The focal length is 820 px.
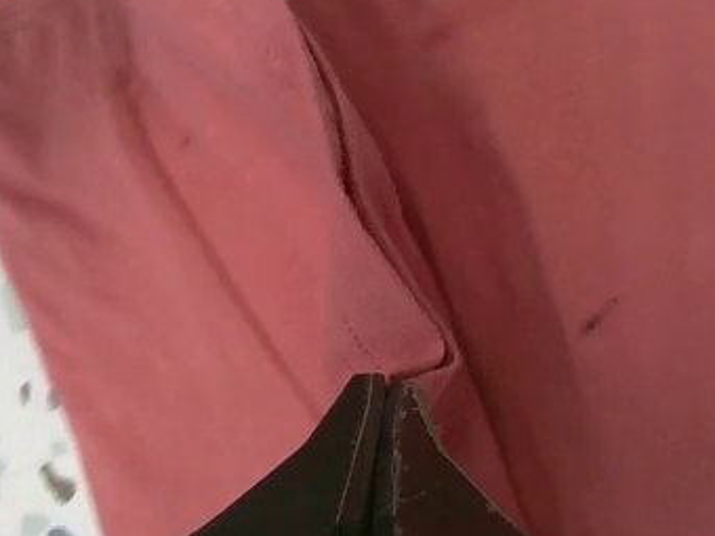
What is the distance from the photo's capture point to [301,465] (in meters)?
0.10

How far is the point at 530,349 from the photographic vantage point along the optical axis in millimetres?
209

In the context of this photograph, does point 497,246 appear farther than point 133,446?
No

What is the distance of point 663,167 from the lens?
7.66 inches

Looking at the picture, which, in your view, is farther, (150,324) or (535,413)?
(150,324)

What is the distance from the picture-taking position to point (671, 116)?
19.4 centimetres

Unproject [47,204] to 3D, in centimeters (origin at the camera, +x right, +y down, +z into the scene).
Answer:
(-11.1, -2.3, 30.5)

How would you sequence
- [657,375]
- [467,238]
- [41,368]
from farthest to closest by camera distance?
1. [41,368]
2. [467,238]
3. [657,375]

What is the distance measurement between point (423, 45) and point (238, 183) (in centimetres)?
7.6

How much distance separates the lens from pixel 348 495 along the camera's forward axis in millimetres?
92

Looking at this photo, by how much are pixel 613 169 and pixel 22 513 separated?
0.838 feet

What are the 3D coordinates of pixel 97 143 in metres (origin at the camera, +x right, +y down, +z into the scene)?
(-0.090, -0.043, 0.294)

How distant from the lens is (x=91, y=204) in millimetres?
297

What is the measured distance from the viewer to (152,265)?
28.6 centimetres

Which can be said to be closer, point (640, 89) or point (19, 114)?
point (640, 89)

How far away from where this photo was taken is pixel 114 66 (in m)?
0.28

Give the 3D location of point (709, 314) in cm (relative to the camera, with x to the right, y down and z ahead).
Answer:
(8.4, 1.1, 18.9)

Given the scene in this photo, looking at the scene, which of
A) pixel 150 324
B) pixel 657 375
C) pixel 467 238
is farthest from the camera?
pixel 150 324

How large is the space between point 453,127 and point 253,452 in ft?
0.39

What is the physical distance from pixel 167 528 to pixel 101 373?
6.0 centimetres

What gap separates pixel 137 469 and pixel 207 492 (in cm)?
3.1

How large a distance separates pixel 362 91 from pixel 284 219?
48 millimetres

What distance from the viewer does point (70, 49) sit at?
29.6 centimetres
